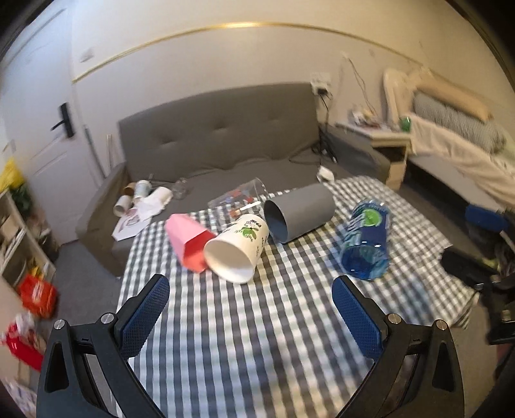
Suppose the blue bottle located at (x=365, y=258) is dragged straight away from the white paper cup located at (x=231, y=254). Which way does it move in the camera's view, right or left?
Options: right | left
Answer:
right
Reading this photo left to right like a line of text, which comes first, the white paper cup located at (x=231, y=254) or the blue bottle located at (x=365, y=258)?
Options: the blue bottle | the white paper cup
Answer:
the white paper cup
